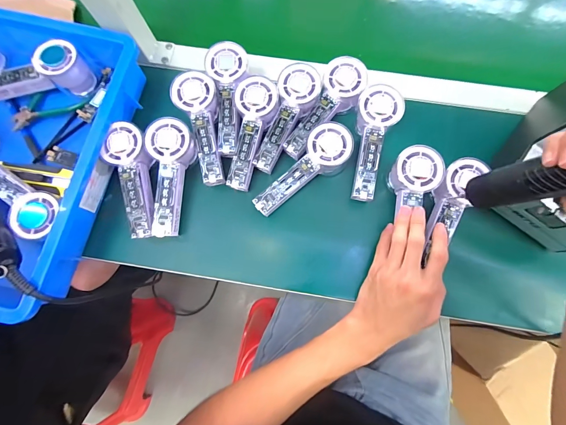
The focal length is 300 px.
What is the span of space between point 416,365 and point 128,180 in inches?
21.22

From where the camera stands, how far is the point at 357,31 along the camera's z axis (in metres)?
2.102

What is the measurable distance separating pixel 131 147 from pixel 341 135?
266 mm

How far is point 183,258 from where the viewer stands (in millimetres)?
420

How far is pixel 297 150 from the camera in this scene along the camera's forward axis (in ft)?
1.290

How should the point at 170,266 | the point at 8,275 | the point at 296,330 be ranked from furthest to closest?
1. the point at 296,330
2. the point at 170,266
3. the point at 8,275

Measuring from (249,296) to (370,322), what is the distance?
87.5 cm

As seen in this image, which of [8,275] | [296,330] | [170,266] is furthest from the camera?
[296,330]

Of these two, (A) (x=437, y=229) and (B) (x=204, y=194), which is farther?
(B) (x=204, y=194)

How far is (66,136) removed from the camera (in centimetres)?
44.5

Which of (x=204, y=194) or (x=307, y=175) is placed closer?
(x=307, y=175)

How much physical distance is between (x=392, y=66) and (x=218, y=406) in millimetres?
2218

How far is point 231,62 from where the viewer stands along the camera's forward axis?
0.396 m

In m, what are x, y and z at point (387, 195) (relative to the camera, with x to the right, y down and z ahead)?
(0.147, -0.024, 0.414)

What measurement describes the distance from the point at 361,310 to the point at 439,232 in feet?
0.431

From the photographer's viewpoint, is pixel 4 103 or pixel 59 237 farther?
pixel 4 103

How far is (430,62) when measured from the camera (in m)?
1.889

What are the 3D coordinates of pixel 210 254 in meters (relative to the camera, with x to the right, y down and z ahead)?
(-0.103, 0.059, 0.429)

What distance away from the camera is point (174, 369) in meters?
1.170

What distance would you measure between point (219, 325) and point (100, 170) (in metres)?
0.923

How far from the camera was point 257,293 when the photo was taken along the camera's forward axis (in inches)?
46.18

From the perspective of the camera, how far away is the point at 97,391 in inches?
24.72

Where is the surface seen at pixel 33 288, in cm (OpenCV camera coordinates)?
(-26.4, 8.0, 32.7)
